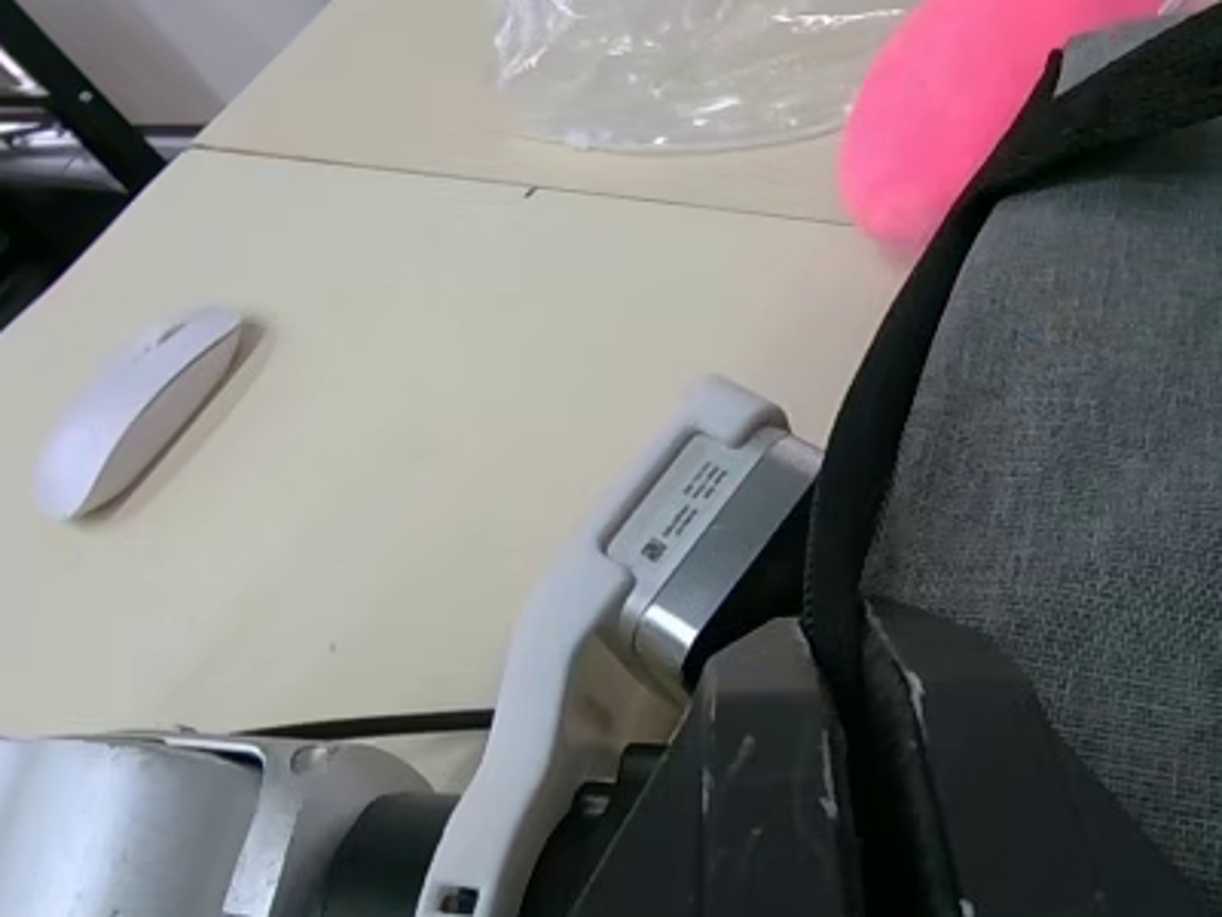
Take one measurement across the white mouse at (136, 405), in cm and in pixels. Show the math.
True size ≈ 10.7 cm
Edge pixels: (43, 511), (222, 310)
Apparent size = sqrt((222 - 43)^2 + (511 - 310)^2) = 269 px
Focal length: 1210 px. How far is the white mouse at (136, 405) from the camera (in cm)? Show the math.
Distance from the camera = focal length * true size / apparent size = 1210 * 10.7 / 269 = 48.1 cm
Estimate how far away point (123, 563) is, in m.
0.44
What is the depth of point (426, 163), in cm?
52.4
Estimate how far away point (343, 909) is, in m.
0.16
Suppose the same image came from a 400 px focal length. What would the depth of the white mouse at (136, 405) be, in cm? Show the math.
Distance from the camera = focal length * true size / apparent size = 400 * 10.7 / 269 = 15.9 cm
